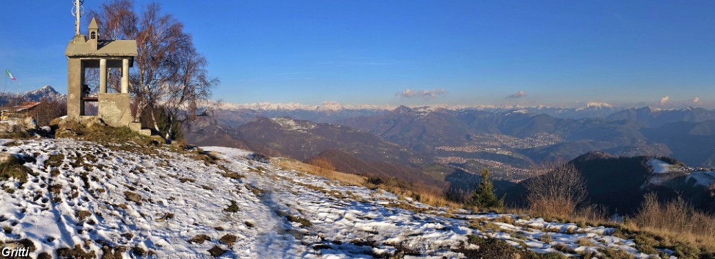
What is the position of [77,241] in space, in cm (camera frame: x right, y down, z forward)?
(-629, 258, 900)

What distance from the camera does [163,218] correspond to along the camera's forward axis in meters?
11.7

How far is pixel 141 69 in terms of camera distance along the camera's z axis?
30106 millimetres

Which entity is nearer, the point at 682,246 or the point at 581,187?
the point at 682,246

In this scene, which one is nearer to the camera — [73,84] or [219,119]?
[73,84]

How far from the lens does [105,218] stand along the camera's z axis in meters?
10.7

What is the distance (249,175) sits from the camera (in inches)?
790

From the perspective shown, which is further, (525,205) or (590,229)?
(525,205)

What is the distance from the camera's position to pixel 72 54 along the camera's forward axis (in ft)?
80.5

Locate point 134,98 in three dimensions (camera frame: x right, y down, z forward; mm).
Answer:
(-17005, -2283, 30463)

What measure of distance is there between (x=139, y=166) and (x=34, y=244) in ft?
26.8

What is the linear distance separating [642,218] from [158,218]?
2144 centimetres

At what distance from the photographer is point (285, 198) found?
16334 millimetres

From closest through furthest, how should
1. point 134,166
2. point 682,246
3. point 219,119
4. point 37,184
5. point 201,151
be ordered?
point 682,246 < point 37,184 < point 134,166 < point 201,151 < point 219,119

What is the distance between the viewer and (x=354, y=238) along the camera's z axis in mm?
11194

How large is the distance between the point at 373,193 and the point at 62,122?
1958 cm

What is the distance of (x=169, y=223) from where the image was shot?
11337 millimetres

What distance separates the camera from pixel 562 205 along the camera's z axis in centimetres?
2202

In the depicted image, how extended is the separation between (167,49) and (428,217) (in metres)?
26.4

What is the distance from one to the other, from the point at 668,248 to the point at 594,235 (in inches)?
78.7

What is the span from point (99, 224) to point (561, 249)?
40.7 feet

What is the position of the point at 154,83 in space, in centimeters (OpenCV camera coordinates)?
(-1600, -358, 3138)

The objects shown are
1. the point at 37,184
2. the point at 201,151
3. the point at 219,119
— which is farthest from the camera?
the point at 219,119
